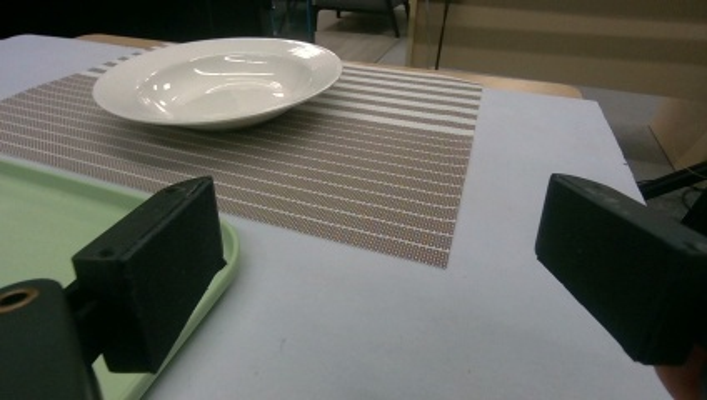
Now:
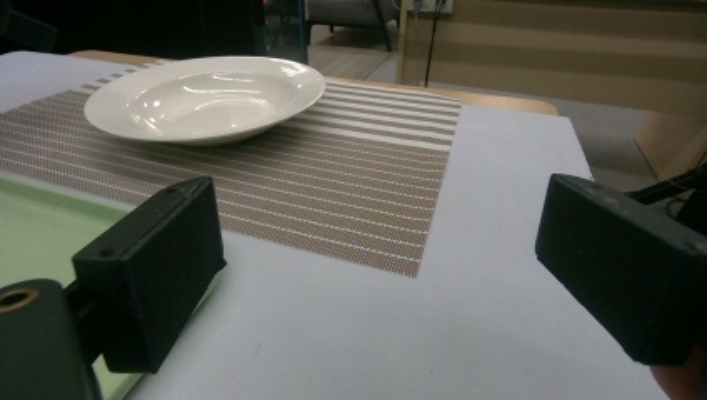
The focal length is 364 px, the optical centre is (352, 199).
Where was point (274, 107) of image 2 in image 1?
[288, 90]
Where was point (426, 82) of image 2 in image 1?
[436, 67]
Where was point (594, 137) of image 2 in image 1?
hidden
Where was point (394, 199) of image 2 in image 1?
[418, 185]
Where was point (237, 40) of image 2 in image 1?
[244, 25]
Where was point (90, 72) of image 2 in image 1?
[97, 55]
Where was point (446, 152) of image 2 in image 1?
[469, 137]
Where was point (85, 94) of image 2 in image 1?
[93, 77]
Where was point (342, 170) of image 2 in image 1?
[362, 156]
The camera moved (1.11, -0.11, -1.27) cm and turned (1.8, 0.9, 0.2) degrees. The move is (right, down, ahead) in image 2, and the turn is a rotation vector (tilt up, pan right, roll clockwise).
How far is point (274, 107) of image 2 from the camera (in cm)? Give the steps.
In image 1: (288, 90)
Lens distortion: small
Corrected for the turn = (288, 90) rotated by (-1.8, -0.9, -0.2) degrees = (282, 102)
Shift in x = 282 − 274 = 8 px, too small to triangulate
Estimated depth ≈ 37.1 cm
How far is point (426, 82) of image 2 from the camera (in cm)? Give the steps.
In image 1: (436, 67)
Lens distortion: small
Corrected for the turn = (436, 67) rotated by (-1.8, -0.9, -0.2) degrees = (429, 80)
Shift in x = 429 − 426 = 3 px, too small to triangulate
Estimated depth ≈ 150.2 cm
